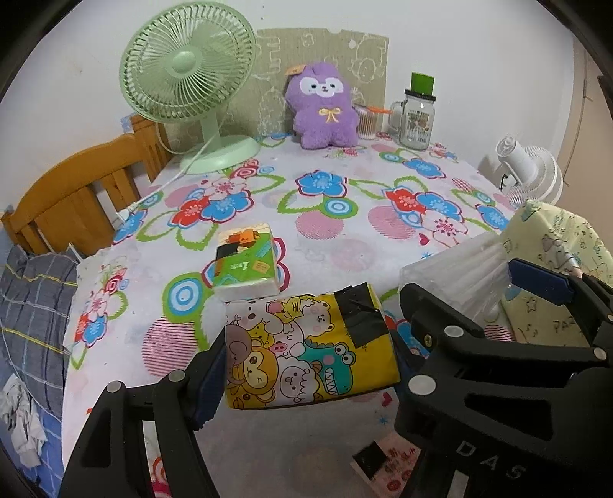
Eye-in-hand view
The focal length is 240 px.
The camera depth at the yellow cartoon tissue pack at (310, 348) is 9.5 centimeters.
The z-distance from the camera to the flowered tablecloth at (344, 249) is 23.4 centimeters.
A straight line from the yellow cartoon tissue pack at (310, 348) to the flowered tablecloth at (344, 249) would be 15.3 centimeters long.
In camera coordinates, the green tissue pack at (247, 264) has a depth of 18.8 centimeters.
The estimated depth of pixel (385, 257) from the camera is 22.6 centimeters.
The distance between the lens and pixel (472, 163) is 63.7 centimeters.
